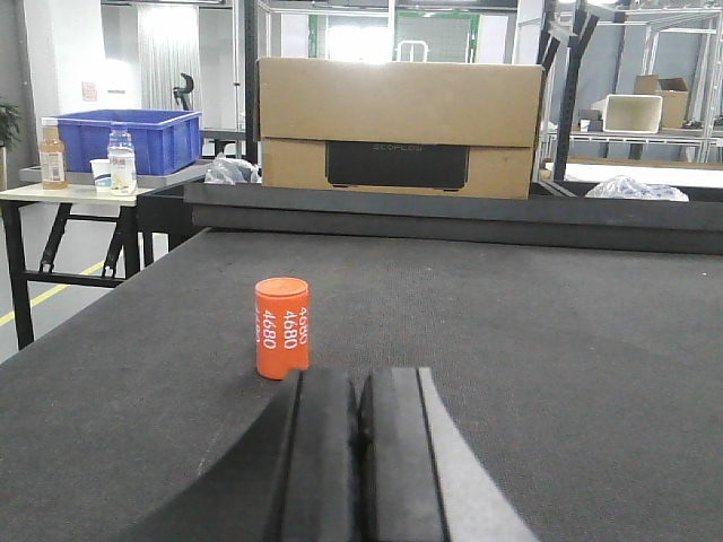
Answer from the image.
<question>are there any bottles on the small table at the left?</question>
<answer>Yes, there are bottles on the small table at the left.</answer>
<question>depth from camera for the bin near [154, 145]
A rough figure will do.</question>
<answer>around 170 cm</answer>
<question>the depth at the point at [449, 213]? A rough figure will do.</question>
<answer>around 98 cm</answer>
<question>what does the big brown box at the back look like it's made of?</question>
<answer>It looks like it's made of cardboard.</answer>
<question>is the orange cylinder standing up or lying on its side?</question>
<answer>It's standing upright.</answer>
